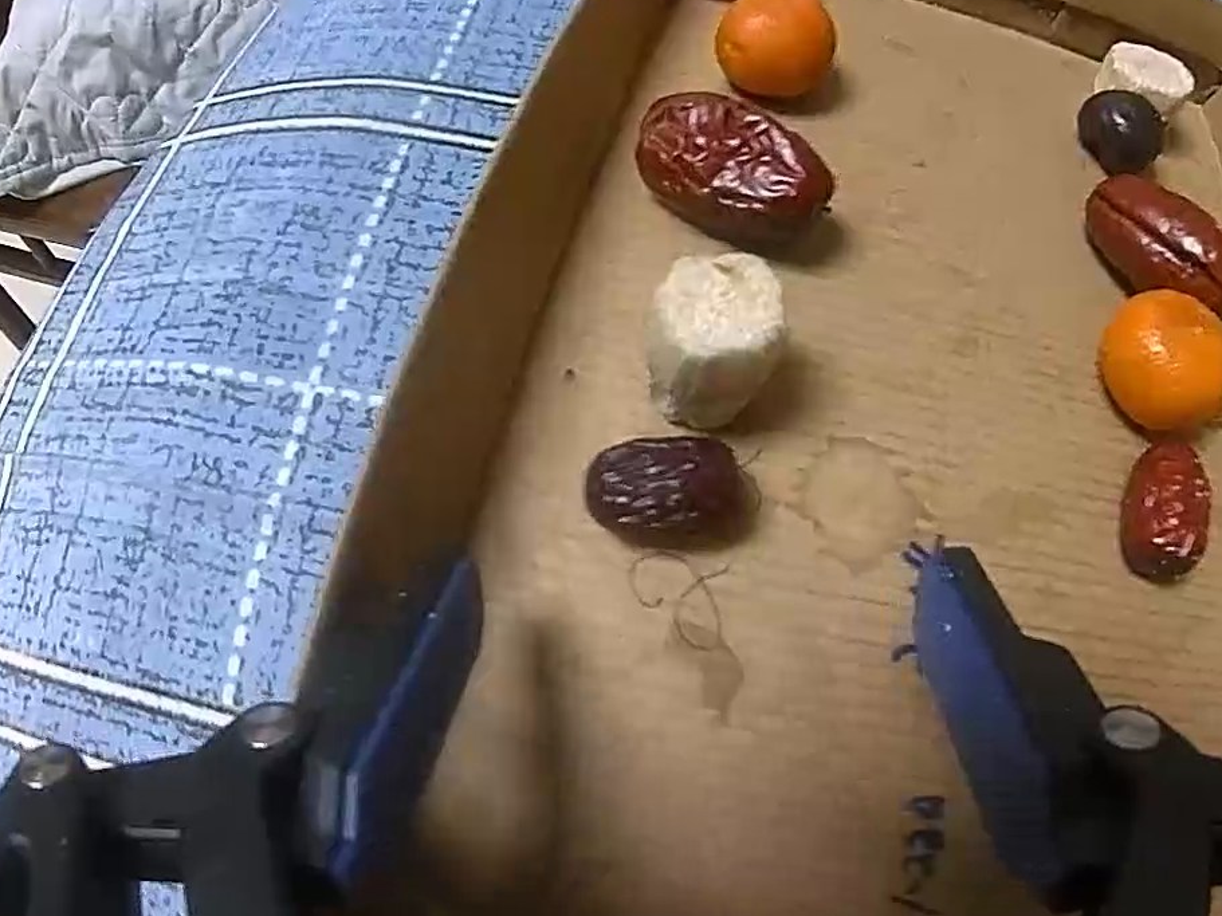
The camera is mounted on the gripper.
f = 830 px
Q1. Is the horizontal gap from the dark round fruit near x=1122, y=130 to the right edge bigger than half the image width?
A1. No

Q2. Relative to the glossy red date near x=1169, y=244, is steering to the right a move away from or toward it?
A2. Toward

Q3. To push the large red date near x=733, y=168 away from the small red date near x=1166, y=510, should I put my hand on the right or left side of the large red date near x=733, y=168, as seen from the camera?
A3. Right

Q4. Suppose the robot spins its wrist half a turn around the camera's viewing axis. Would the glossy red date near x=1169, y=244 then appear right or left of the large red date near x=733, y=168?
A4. Left

